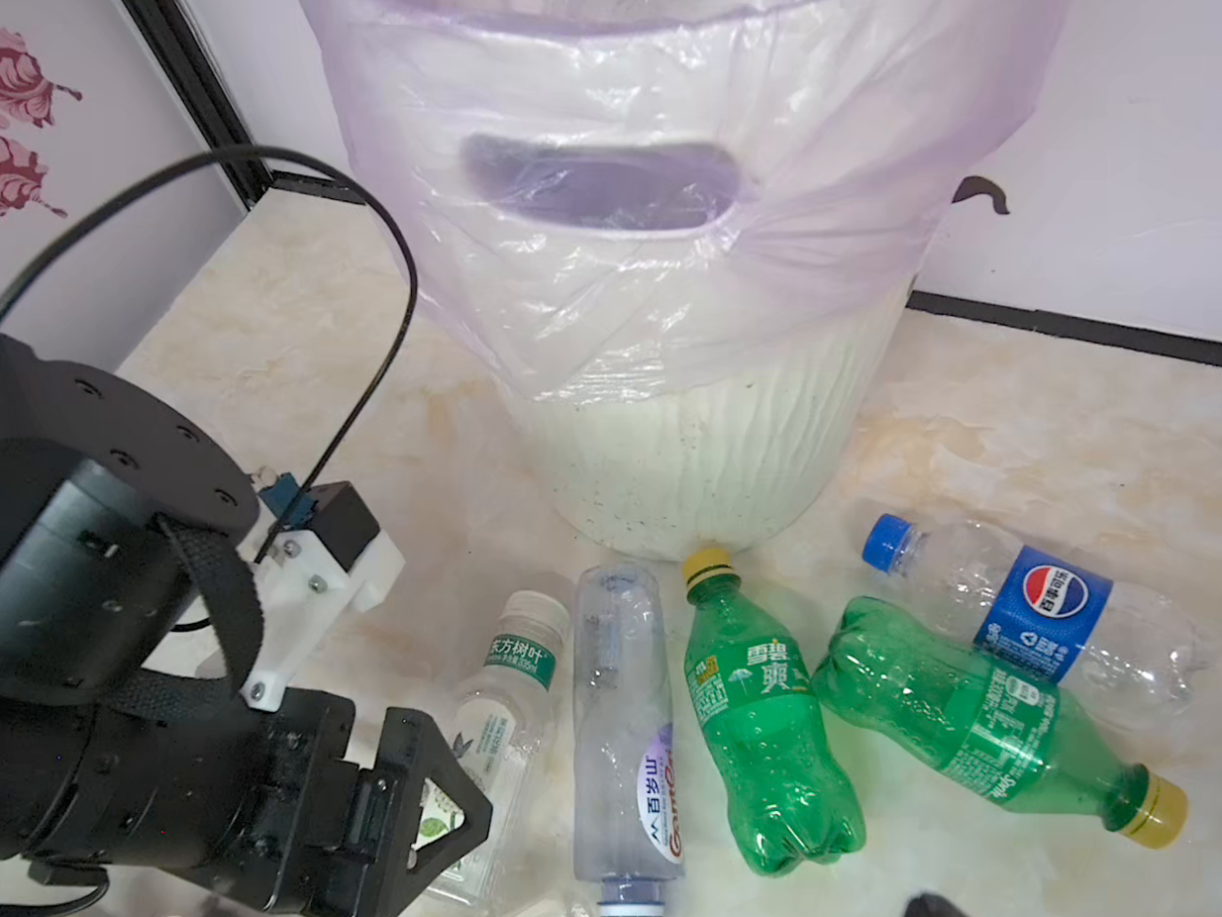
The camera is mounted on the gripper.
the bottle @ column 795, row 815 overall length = 0.160 m
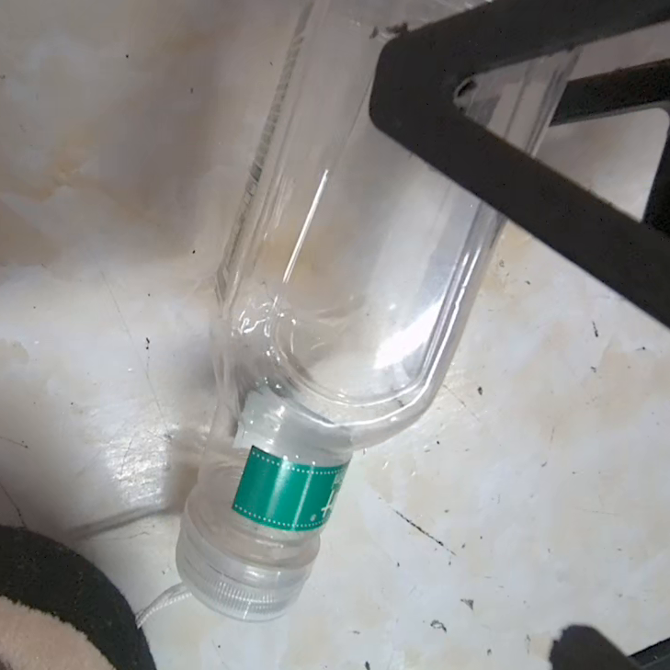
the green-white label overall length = 0.024 m
